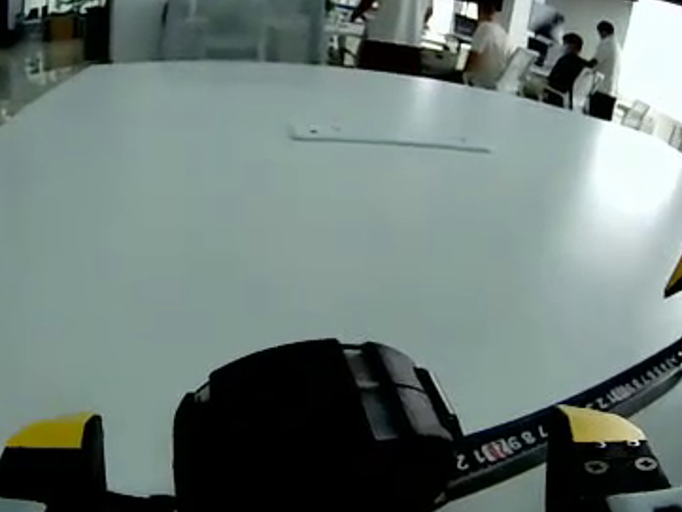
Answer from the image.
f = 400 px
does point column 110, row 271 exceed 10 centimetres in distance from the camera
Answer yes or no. yes
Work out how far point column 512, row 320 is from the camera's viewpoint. roughly 24.8 centimetres
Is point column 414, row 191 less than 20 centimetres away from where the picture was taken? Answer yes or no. no
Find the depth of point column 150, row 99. roughly 54.4 centimetres
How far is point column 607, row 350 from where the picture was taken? roughly 22.9 centimetres
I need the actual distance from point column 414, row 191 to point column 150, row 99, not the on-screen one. roughly 44.3 centimetres
